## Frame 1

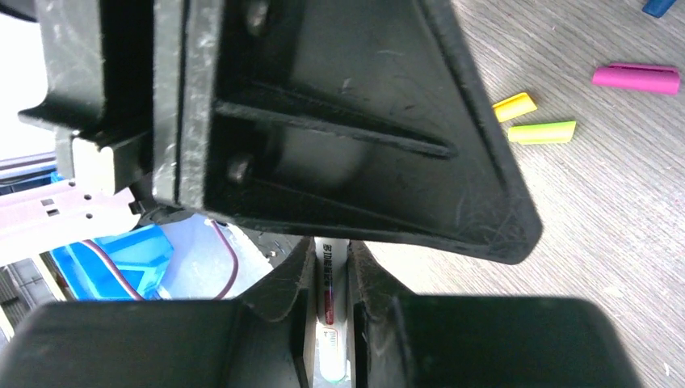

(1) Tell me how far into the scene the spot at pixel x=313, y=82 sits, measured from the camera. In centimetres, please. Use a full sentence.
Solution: Measured from the camera, the spot at pixel x=313, y=82 is 7 centimetres away.
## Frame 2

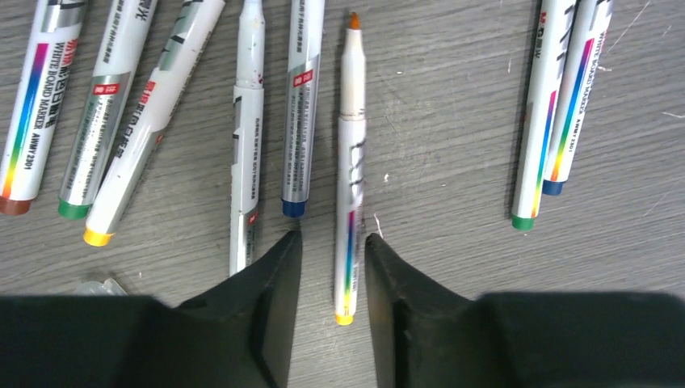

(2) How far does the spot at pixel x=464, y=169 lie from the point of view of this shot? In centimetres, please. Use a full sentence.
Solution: In this image, the depth of the spot at pixel x=464, y=169 is roughly 15 centimetres.
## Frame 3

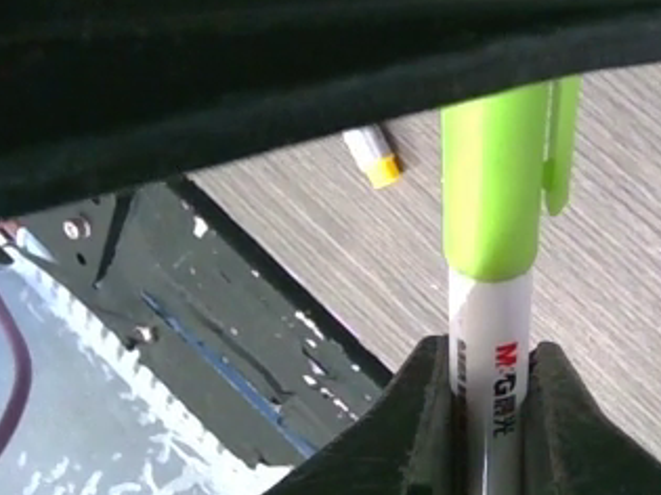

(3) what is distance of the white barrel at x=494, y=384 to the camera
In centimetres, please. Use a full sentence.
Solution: The white barrel at x=494, y=384 appears at a camera distance of 11 centimetres.
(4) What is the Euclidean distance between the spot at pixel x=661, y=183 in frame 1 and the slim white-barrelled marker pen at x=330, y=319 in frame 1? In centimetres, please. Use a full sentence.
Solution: Taking depth into account, the spot at pixel x=661, y=183 in frame 1 and the slim white-barrelled marker pen at x=330, y=319 in frame 1 are 24 centimetres apart.
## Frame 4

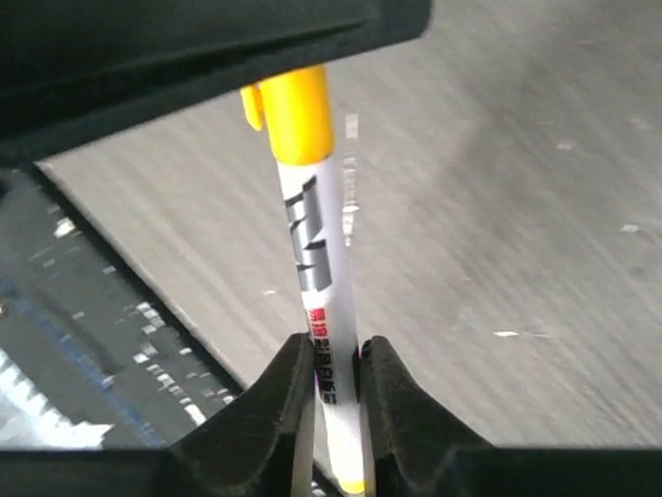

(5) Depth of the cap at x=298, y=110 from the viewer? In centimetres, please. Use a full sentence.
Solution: From where the picture was taken, the cap at x=298, y=110 is about 11 centimetres away.
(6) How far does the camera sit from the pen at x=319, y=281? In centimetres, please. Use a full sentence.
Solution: The estimated depth of the pen at x=319, y=281 from the camera is 13 centimetres.
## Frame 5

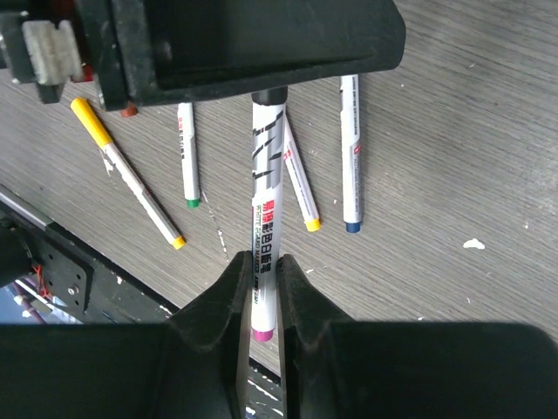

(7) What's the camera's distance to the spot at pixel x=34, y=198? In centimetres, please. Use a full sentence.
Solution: Relative to the camera, the spot at pixel x=34, y=198 sits at a depth of 38 centimetres.
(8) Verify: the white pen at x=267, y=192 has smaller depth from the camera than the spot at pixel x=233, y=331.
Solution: no
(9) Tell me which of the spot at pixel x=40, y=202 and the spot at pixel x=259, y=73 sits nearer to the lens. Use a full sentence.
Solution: Of the spot at pixel x=40, y=202 and the spot at pixel x=259, y=73, the camera is closer to the spot at pixel x=259, y=73.
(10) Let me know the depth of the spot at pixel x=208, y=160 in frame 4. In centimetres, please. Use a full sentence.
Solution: The spot at pixel x=208, y=160 in frame 4 is at a depth of 25 centimetres.
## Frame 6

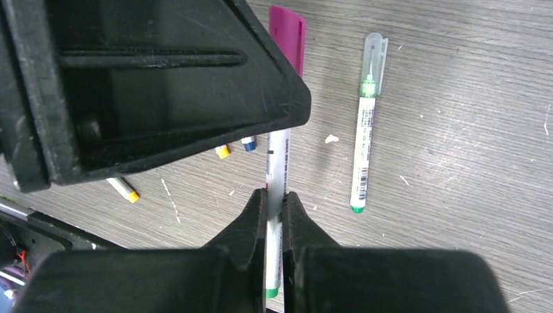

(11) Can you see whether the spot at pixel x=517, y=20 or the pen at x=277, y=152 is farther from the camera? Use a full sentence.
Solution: Of the spot at pixel x=517, y=20 and the pen at x=277, y=152, the one farther from the camera is the spot at pixel x=517, y=20.
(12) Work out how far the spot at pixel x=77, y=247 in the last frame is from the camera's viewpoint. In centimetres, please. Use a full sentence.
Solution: The camera sees the spot at pixel x=77, y=247 in the last frame at a depth of 37 centimetres.
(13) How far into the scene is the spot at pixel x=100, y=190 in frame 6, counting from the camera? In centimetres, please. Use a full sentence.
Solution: Looking through the camera, the spot at pixel x=100, y=190 in frame 6 is about 34 centimetres away.
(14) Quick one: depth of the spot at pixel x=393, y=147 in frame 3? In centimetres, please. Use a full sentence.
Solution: The distance between the lens and the spot at pixel x=393, y=147 in frame 3 is 28 centimetres.
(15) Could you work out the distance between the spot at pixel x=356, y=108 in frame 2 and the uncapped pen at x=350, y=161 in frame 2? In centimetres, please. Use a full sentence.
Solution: A string stretched from the spot at pixel x=356, y=108 in frame 2 to the uncapped pen at x=350, y=161 in frame 2 would measure 2 centimetres.
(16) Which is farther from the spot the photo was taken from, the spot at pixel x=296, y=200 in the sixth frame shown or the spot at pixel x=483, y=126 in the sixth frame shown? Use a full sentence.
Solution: Comparing how far the spot at pixel x=296, y=200 in the sixth frame shown and the spot at pixel x=483, y=126 in the sixth frame shown are from the camera, the farther is the spot at pixel x=483, y=126 in the sixth frame shown.
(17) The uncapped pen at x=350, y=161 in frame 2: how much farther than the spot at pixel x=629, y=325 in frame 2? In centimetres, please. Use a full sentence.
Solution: Subtracting the depth of the spot at pixel x=629, y=325 in frame 2 from that of the uncapped pen at x=350, y=161 in frame 2 gives 10 centimetres.
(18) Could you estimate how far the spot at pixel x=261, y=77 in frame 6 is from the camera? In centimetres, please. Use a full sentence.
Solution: The depth of the spot at pixel x=261, y=77 in frame 6 is 10 centimetres.
